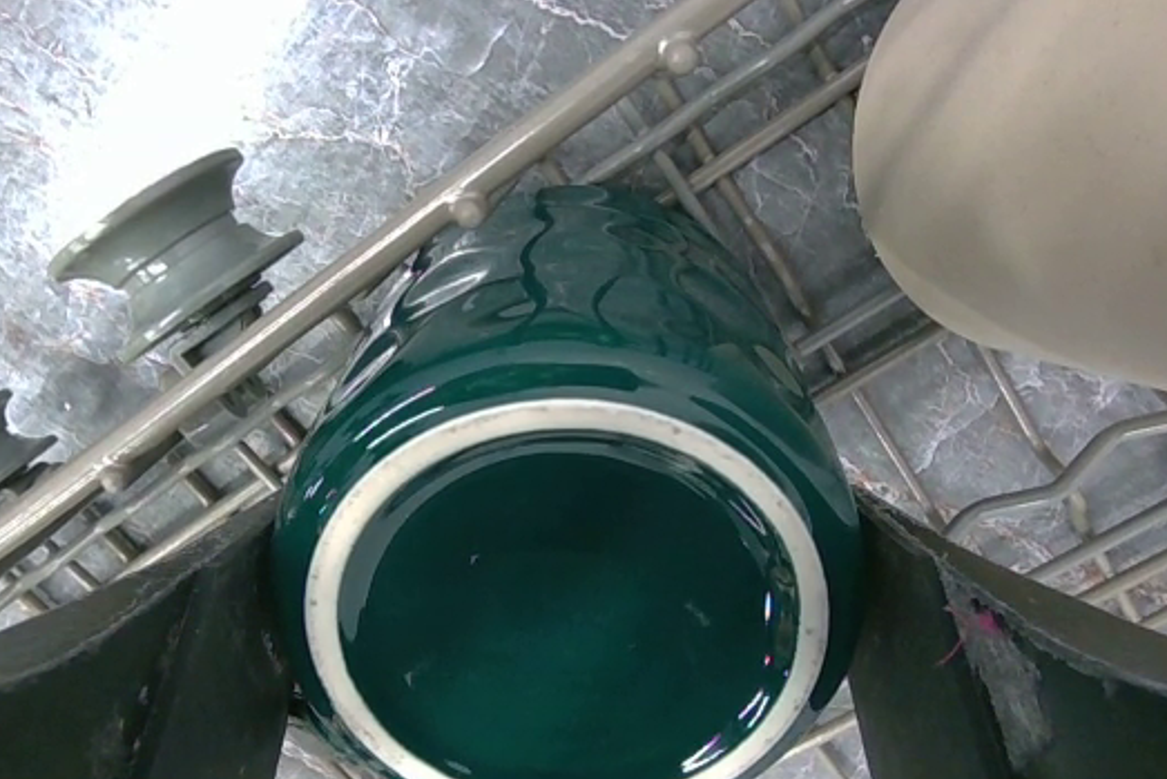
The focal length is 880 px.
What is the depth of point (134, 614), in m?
0.090
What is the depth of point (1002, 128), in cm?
11.8
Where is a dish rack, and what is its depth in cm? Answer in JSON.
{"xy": [1159, 552], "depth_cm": 21.5}
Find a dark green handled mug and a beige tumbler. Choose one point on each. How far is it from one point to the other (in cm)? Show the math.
Dark green handled mug: pixel (570, 534), depth ≈ 11.2 cm
Beige tumbler: pixel (1081, 117), depth ≈ 10.4 cm
Gap in the image plane ≈ 8.0 cm
Depth gap = 11.2 - 10.4 = 0.8 cm
Straight-line distance = √(gap in the image plane² + depth gap²) = √(8.0² + 0.8²) = 8.0 cm
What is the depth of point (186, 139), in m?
0.186
